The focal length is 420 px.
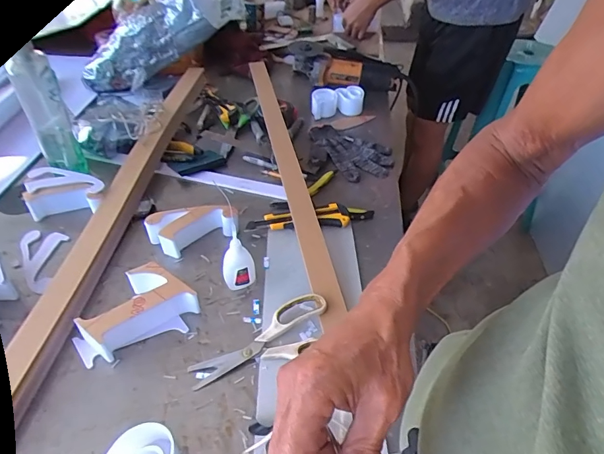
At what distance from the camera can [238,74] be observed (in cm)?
109.4

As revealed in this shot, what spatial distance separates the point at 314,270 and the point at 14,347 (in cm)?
38.7

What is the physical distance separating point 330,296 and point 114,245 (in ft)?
1.146

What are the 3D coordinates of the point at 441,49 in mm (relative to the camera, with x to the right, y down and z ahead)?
(406, -515, 1221)

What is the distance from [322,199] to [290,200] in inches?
2.45

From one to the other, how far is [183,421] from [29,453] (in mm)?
157

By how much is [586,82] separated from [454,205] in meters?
0.121

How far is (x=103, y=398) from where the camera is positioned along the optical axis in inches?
18.85

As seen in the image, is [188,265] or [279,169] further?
[279,169]

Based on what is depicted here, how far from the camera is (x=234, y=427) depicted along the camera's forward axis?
456 millimetres

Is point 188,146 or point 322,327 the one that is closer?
point 322,327

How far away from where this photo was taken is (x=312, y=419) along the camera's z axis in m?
0.228

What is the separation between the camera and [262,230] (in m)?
0.677

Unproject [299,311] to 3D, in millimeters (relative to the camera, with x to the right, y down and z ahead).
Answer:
(-3, 113, 564)

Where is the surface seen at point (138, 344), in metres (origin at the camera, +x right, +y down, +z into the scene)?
(-0.207, 0.148, 0.530)

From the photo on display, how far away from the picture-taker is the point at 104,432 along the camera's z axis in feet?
1.480

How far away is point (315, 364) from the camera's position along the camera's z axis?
0.240m

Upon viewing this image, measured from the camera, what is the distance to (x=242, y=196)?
2.449 feet

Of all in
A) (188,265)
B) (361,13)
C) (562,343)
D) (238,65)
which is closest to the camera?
(562,343)

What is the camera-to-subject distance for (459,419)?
0.269 metres

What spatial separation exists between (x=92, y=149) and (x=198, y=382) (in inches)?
20.95

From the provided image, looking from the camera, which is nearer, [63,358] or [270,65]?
[63,358]

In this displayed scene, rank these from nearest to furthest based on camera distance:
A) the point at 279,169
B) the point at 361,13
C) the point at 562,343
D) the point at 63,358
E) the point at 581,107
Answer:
the point at 562,343 < the point at 581,107 < the point at 63,358 < the point at 279,169 < the point at 361,13
